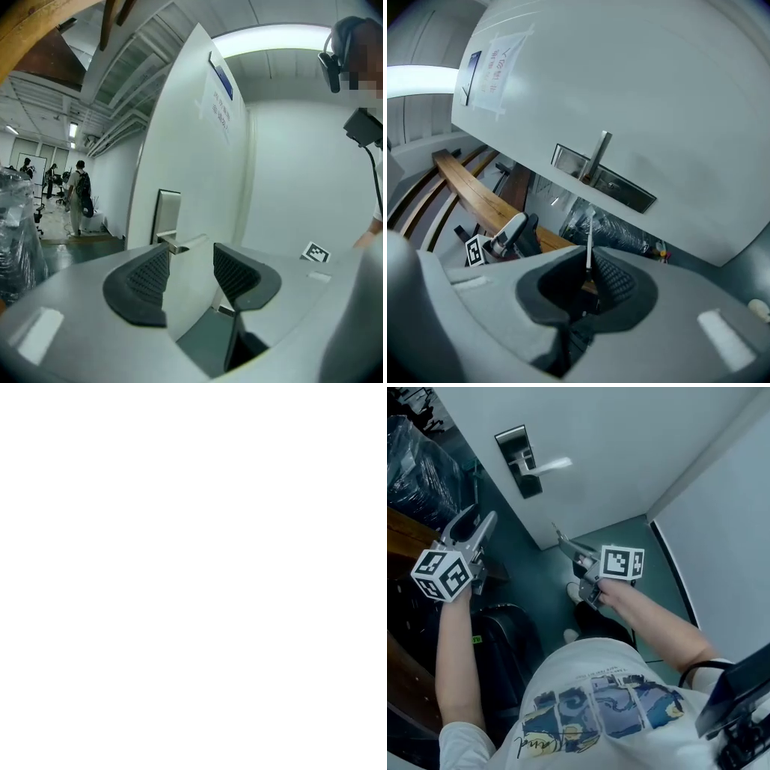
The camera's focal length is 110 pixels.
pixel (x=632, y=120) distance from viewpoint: 22.3cm
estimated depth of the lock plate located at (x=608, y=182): 30.5cm
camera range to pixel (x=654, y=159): 24.4cm
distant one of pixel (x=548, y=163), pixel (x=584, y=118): Pixel (x=548, y=163)
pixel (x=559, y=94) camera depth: 24.4cm
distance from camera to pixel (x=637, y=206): 30.8cm
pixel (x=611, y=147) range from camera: 26.9cm
